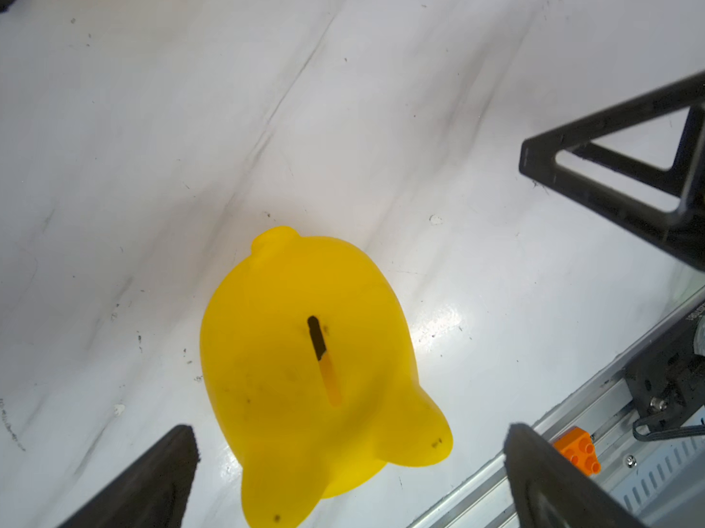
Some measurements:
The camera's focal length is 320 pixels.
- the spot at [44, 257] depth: 0.18 metres
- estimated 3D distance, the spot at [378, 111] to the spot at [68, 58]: 0.19 metres
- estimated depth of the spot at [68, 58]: 0.18 metres
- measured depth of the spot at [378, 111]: 0.23 metres
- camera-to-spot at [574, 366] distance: 0.27 metres
